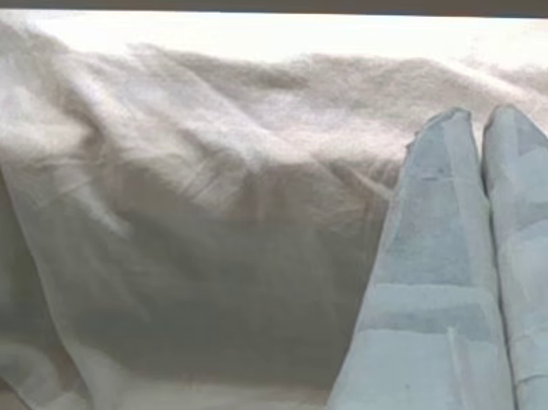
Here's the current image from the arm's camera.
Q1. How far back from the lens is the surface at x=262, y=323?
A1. 758 millimeters.

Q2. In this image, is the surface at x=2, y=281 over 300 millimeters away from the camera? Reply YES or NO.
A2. YES.

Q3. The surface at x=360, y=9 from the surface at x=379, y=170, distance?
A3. 250 millimeters.

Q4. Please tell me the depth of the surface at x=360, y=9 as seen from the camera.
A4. 450 millimeters.

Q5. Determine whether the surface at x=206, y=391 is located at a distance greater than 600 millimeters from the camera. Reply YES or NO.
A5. YES.

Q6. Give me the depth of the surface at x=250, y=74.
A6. 747 millimeters.

